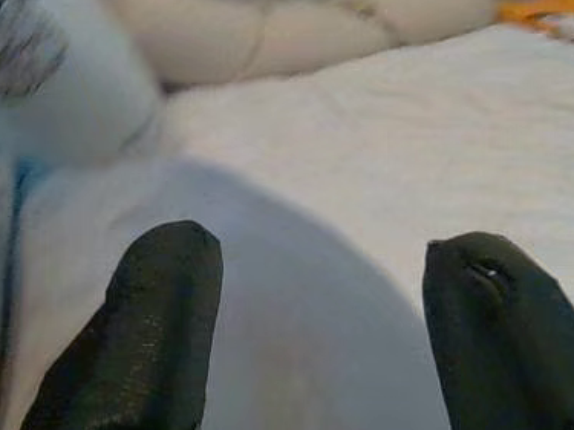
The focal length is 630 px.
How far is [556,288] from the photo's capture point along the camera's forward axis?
3.17 inches

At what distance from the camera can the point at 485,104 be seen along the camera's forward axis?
0.872 m

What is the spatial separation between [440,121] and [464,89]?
113 mm

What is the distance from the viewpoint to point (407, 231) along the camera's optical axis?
1.996ft

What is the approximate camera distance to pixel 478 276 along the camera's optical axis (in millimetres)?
84

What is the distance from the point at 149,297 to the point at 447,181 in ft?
2.156

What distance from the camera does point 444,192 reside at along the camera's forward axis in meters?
0.677

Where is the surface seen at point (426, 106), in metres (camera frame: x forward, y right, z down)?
(0.888, 0.194, -0.150)

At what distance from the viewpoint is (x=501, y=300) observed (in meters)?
0.078

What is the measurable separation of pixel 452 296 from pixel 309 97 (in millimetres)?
895

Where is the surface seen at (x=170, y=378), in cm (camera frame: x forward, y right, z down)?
(6.6, -1.2, 1.7)

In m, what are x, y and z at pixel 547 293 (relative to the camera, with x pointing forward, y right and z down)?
(0.078, 0.031, 0.010)

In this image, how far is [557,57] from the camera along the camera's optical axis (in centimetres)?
99.8

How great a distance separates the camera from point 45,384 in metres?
0.066

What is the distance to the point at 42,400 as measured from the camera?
0.065m
